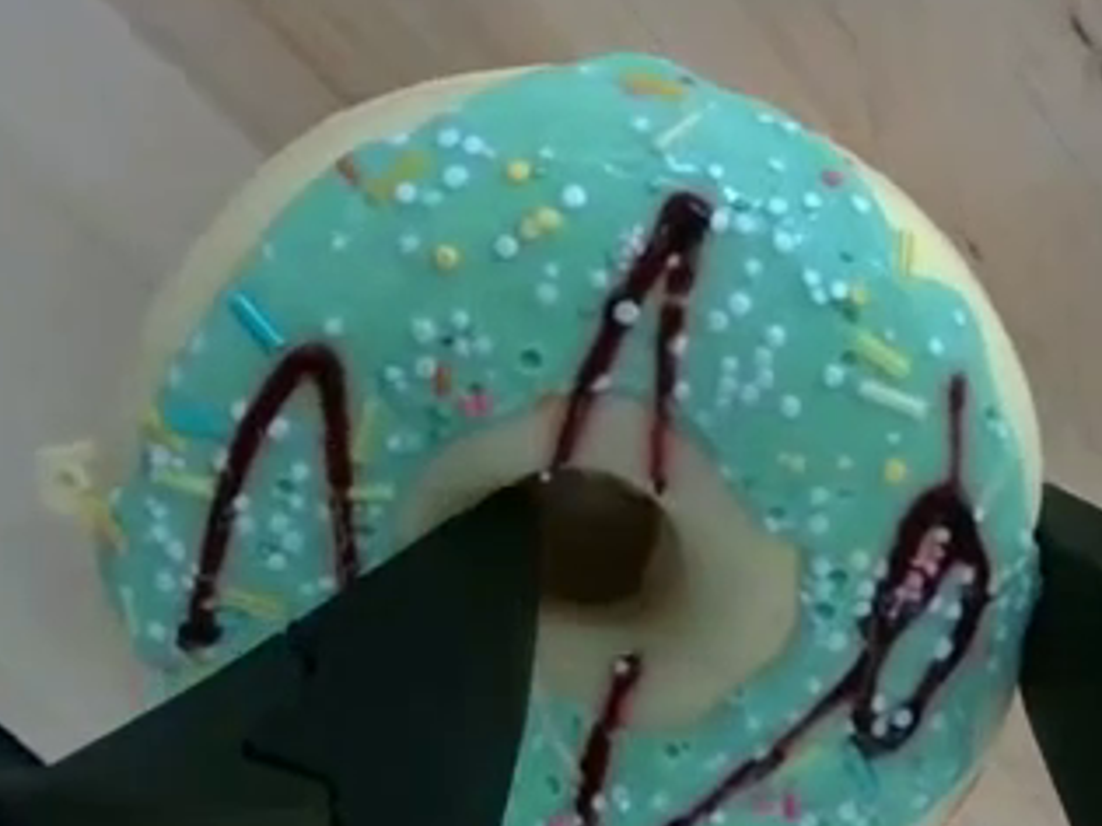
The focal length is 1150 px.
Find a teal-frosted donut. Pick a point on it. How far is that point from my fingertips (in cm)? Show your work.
Where the fingertips would meet: at (793, 549), depth: about 10.9 cm
Teal-frosted donut: at (585, 243), depth: about 8.2 cm
Ahead = object depth - fingertip depth = 8.2 - 10.9 = -2.7 cm
Right of the fingertips: about -1.8 cm
Down from the fingertips: about -2.6 cm
Straight-line distance = sqrt(ahead^2 + right^2 + down^2) = sqrt((-2.7)^2 + (-1.8)^2 + (-2.6)^2) = 4.2 cm
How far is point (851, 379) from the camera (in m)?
0.085
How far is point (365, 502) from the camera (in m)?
0.087
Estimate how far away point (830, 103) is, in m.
0.107
